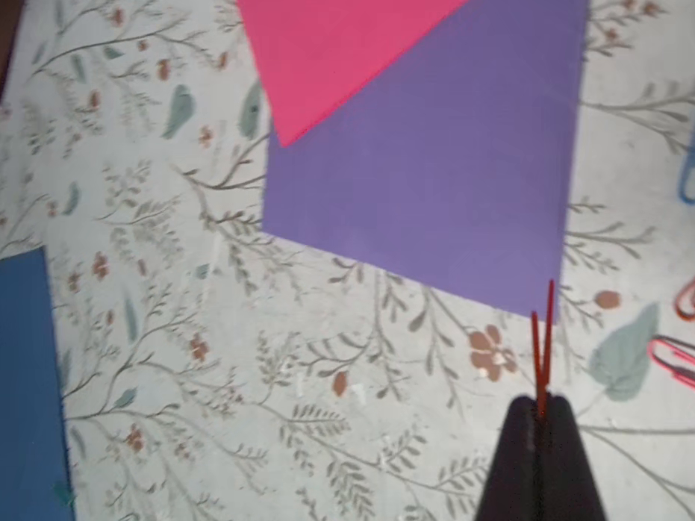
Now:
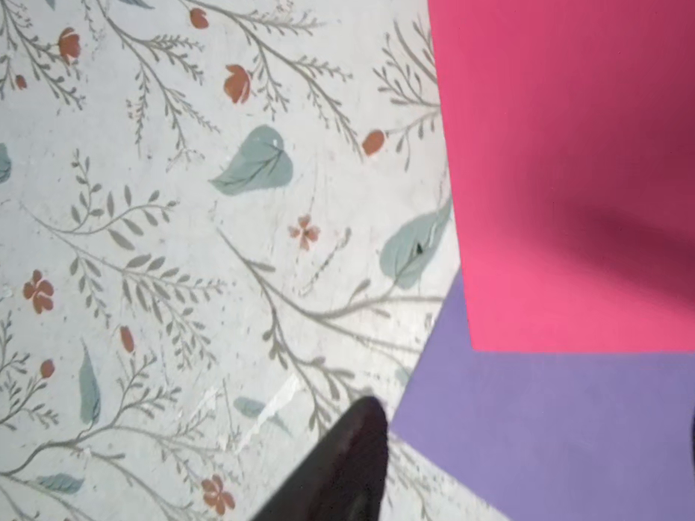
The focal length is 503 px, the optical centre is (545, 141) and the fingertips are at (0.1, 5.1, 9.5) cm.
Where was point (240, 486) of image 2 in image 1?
[208, 331]
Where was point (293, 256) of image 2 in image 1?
[204, 155]
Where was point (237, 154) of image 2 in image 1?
[170, 111]
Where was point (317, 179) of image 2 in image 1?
[205, 100]
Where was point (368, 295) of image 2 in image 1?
[239, 155]
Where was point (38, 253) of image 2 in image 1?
[96, 240]
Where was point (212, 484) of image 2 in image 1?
[195, 342]
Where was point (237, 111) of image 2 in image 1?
[166, 86]
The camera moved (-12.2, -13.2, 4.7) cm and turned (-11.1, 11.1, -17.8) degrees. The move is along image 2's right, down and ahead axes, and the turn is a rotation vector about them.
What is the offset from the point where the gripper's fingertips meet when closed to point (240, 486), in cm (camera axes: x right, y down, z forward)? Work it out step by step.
In image 1: (208, 331)
Lens distortion: small
Corrected for the turn = (208, 331) rotated by (11.1, -11.1, 17.8) degrees = (26, 109)
Shift in y = 109 - 486 = -377 px
Pixels from centre = 109 - 141 = -32 px
Depth = (focal length * move down - pixels from centre * move ahead) / shift = (503 * (-13.2) - (-32) * 4.7) / (-377) = (-6639.6 - (-150.4)) / (-377) = -6489.2 / (-377) = 17.2 cm
Right of the camera ≈ -10.4 cm
Down from the camera ≈ 11.0 cm
From the fingertips = (right, down, depth) - fingertips = (-10.4, 11.0, 17.2) - (0.1, 5.1, 9.5) = (-10.5, 5.9, 7.7) cm
Is that point where the fingertips would close? no
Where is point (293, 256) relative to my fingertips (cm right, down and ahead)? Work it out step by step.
In image 1: (204, 155)
Lens distortion: small
Corrected for the turn = (204, 155) rotated by (11.1, -11.1, 17.8) degrees = (54, -95)
Shift in y = -95 - 256 = -351 px
Pixels from centre = -95 - 141 = -236 px
Depth = (focal length * move down - pixels from centre * move ahead) / shift = (503 * (-13.2) - (-236) * 4.7) / (-351) = (-6639.6 - (-1109.2)) / (-351) = -5530.4 / (-351) = 15.8 cm
Right of the camera ≈ -7.9 cm
Down from the camera ≈ 3.4 cm
From the fingertips = (right, down, depth) - fingertips = (-7.9, 3.4, 15.8) - (0.1, 5.1, 9.5) = (-8.0, -1.7, 6.3) cm
Is that point where the fingertips would close? no
